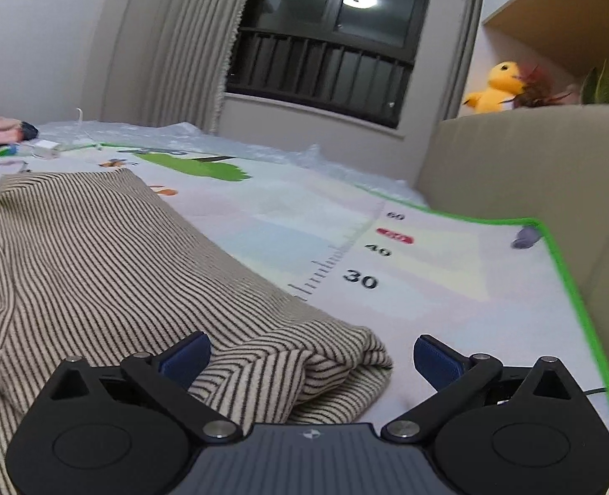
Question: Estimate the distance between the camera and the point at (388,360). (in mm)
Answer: 165

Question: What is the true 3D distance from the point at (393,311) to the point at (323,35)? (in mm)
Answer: 2231

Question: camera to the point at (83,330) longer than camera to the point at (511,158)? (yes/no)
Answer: no

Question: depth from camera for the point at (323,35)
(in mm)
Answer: 1837

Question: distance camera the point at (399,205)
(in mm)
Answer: 585

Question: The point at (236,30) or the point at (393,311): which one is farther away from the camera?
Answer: point at (236,30)

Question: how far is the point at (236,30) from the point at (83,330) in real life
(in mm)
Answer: 2294

